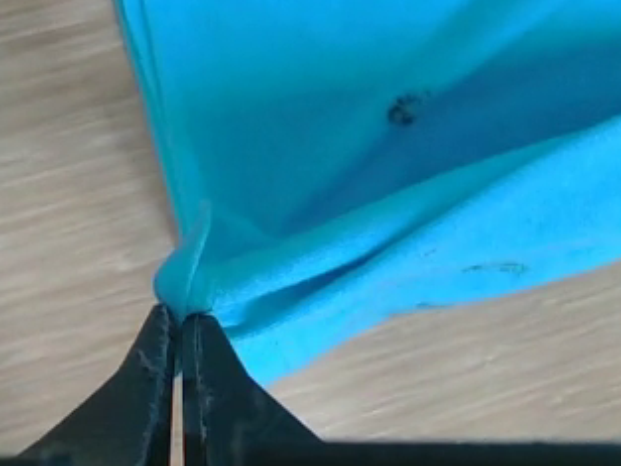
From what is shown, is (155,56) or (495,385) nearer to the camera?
(155,56)

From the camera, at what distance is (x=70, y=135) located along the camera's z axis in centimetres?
20.1

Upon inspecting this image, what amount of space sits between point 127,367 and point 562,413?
24.8 centimetres

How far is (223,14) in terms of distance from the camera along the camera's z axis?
195 millimetres

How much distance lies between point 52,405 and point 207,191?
0.297 ft

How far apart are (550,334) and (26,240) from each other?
0.612 feet

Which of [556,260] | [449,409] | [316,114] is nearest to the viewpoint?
[316,114]

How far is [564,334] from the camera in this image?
295mm

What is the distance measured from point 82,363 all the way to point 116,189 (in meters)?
0.06

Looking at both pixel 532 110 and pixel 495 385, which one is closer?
pixel 532 110

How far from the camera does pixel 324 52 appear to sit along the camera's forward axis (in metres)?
0.21

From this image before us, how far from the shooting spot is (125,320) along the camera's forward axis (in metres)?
0.23

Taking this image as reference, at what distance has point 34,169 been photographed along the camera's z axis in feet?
0.66

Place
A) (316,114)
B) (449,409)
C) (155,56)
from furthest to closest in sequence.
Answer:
(449,409)
(316,114)
(155,56)

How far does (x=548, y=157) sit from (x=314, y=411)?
11.9 cm

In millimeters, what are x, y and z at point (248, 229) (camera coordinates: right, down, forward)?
(-18, -1, 220)

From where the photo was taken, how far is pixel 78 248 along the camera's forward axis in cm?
21.8

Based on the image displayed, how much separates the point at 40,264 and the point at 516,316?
16.4cm

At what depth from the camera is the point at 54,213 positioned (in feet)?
0.69

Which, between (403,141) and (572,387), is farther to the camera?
(572,387)

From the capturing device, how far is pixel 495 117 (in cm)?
22.8

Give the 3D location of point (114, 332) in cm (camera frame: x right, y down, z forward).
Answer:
(-6.1, 3.1, 23.6)

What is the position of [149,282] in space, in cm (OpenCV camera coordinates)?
(-4.9, 1.5, 23.1)
